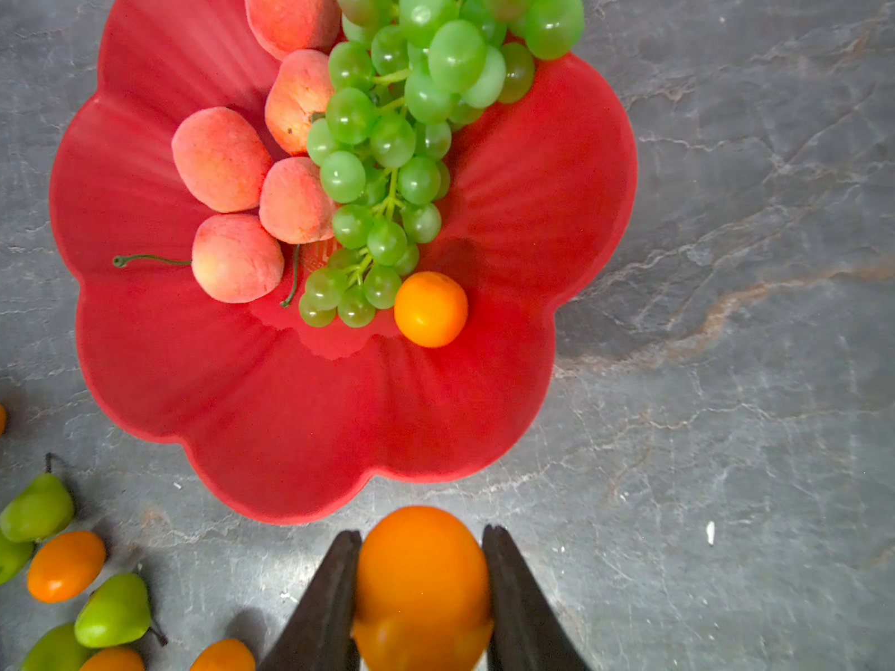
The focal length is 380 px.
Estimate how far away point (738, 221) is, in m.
0.166
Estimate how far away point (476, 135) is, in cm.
17.5
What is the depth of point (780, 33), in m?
0.165
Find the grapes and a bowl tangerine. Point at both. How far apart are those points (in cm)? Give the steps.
Grapes: pixel (390, 144), depth ~ 15.1 cm
Bowl tangerine: pixel (430, 309), depth ~ 15.9 cm
Gap in the image plane ~ 6.3 cm
Depth gap = 15.9 - 15.1 = 0.8 cm
Total distance = sqrt(gap in the image plane**2 + depth gap**2) = sqrt(6.3**2 + 0.8**2) = 6.4 cm
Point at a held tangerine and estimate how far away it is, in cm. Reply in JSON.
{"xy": [423, 581], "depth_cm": 7.4}
